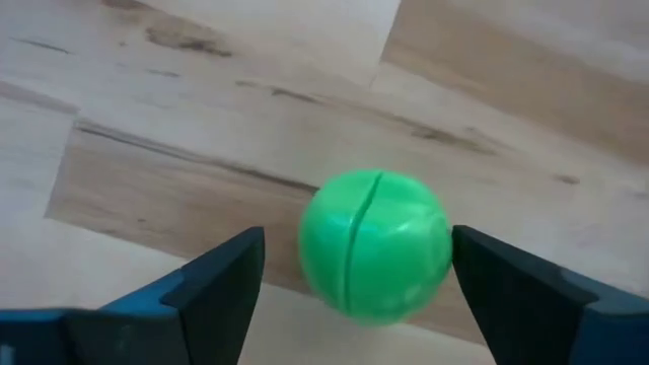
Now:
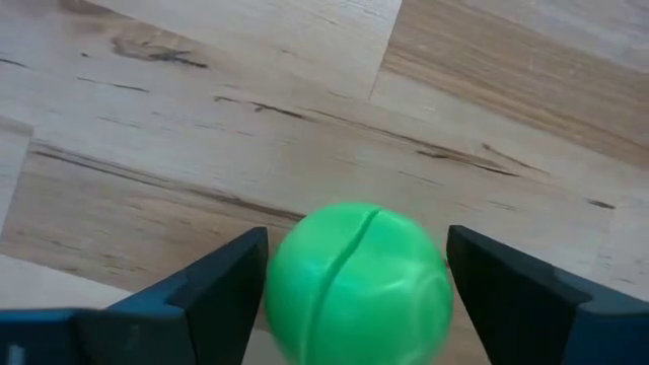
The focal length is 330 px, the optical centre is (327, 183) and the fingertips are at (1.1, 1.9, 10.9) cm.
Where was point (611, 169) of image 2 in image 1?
[575, 151]
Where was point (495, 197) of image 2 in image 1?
[477, 172]
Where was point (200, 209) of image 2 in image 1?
[223, 180]
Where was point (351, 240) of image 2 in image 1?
[367, 195]
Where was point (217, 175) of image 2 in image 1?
[239, 151]
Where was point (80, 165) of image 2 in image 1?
[119, 141]
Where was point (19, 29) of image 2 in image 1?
[65, 20]
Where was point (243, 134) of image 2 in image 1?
[262, 115]
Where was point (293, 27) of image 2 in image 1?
[306, 23]
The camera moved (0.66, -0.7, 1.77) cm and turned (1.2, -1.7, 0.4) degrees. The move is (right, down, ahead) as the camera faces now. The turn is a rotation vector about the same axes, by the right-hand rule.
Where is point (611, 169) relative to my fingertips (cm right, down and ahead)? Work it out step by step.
Same point in image 1: (575, 151)
Lens distortion: small
Corrected for the turn = (575, 151) rotated by (-1.2, 1.7, -0.4) degrees = (590, 156)
Shift in x = 590 - 611 = -21 px
Pixels from centre = 590 - 327 = 263 px
Depth = (focal length * move right - pixels from centre * move ahead) / shift = (330 * 0.66 - 263 * 1.77) / (-21) = (217.8 - 465.51) / (-21) = -247.71 / (-21) = 11.8 cm
Right of the camera = (x - centre x) * depth / focal length = (611 - 327) * 11.8 / 330 = 10.2 cm
Down from the camera = (y - centre y) * depth / focal length = (169 - 183) * 11.8 / 330 = -0.5 cm
Offset = (right, down, depth) - fingertips = (10.2, -0.5, 11.8) - (1.1, 1.9, 10.9) = (9.1, -2.4, 0.9) cm
If I closed now, would that point be between the fingertips? no
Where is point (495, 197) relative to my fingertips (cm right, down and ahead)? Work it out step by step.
Same point in image 1: (477, 172)
Lens distortion: small
Corrected for the turn = (477, 172) rotated by (-1.2, 1.7, -0.4) degrees = (489, 178)
Shift in y = 178 - 197 = -19 px
Pixels from centre = 178 - 183 = -5 px
Depth = (focal length * move down - pixels from centre * move ahead) / shift = (330 * (-0.7) - (-5) * 1.77) / (-19) = (-231 - (-8.85)) / (-19) = -222.15 / (-19) = 11.7 cm
Right of the camera = (x - centre x) * depth / focal length = (495 - 327) * 11.7 / 330 = 6.0 cm
Down from the camera = (y - centre y) * depth / focal length = (197 - 183) * 11.7 / 330 = 0.5 cm
Offset = (right, down, depth) - fingertips = (6.0, 0.5, 11.7) - (1.1, 1.9, 10.9) = (4.9, -1.4, 0.8) cm
If I closed now, would that point be between the fingertips? maybe
